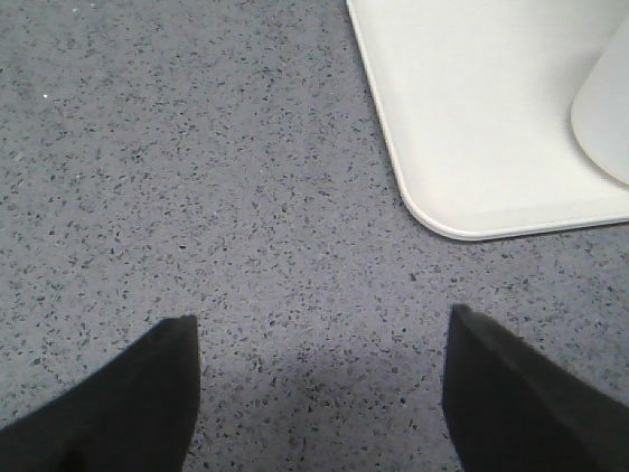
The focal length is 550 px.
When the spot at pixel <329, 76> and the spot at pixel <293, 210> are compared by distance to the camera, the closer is the spot at pixel <293, 210>.
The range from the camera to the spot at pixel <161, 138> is 305 mm.
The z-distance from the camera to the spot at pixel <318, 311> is 261 mm.
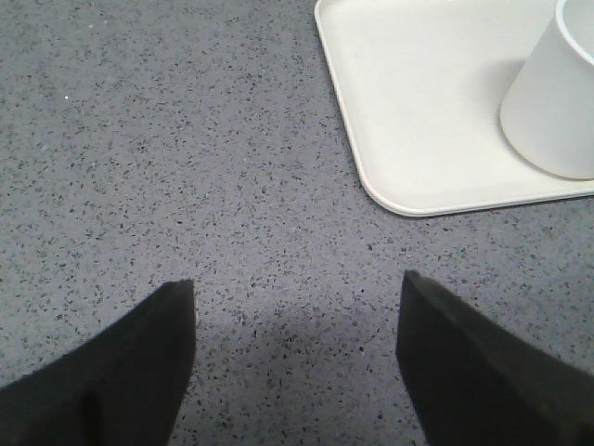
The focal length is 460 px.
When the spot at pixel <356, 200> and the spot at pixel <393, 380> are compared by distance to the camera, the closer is the spot at pixel <393, 380>.
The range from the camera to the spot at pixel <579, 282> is 271 mm.
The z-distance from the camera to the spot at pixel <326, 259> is 268 mm.
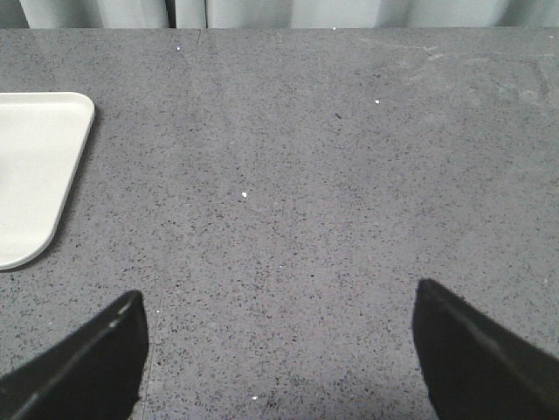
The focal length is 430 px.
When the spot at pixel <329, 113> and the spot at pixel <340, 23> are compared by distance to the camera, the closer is the spot at pixel <329, 113>.
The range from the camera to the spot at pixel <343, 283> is 340 mm.
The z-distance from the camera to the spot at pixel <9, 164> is 416 mm.
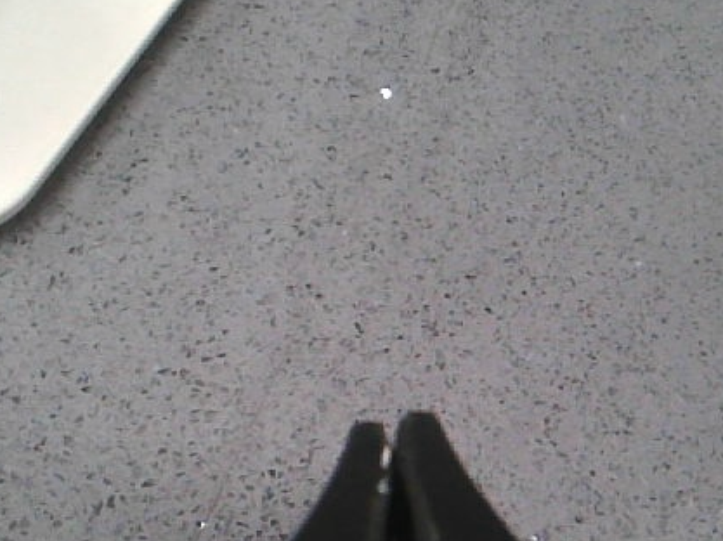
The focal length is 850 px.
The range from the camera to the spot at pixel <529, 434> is 279 mm.
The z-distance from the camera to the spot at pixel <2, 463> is 239 mm.
